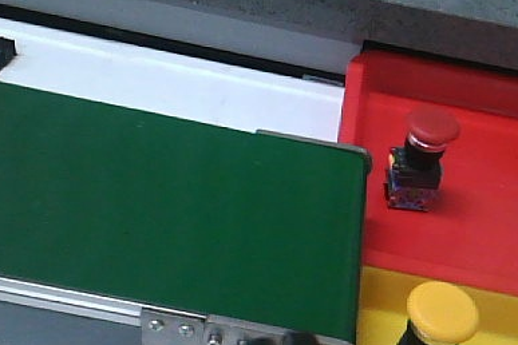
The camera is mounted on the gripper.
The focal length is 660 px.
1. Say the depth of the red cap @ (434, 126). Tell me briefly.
The distance from the camera to the red cap @ (434, 126) is 45.6 cm.
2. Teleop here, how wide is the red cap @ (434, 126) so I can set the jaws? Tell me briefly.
The real width of the red cap @ (434, 126) is roughly 3.6 cm.
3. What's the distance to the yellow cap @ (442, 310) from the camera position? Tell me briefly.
Measured from the camera, the yellow cap @ (442, 310) is 34.4 cm away.
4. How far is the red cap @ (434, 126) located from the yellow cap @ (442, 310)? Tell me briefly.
Measured point to point, the red cap @ (434, 126) and the yellow cap @ (442, 310) are 15.9 cm apart.
